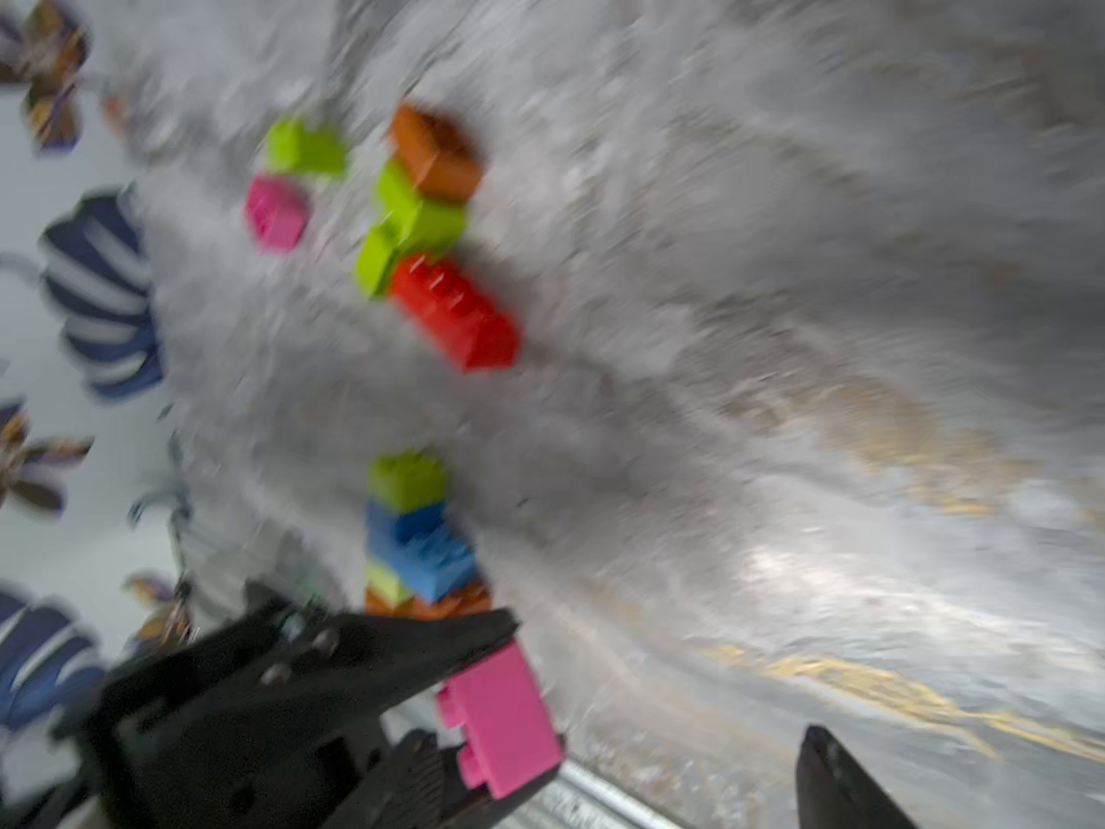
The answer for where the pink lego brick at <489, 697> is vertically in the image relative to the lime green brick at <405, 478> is down.
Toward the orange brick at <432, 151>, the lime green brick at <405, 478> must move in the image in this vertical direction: up.
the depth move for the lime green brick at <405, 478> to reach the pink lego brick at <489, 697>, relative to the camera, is closer
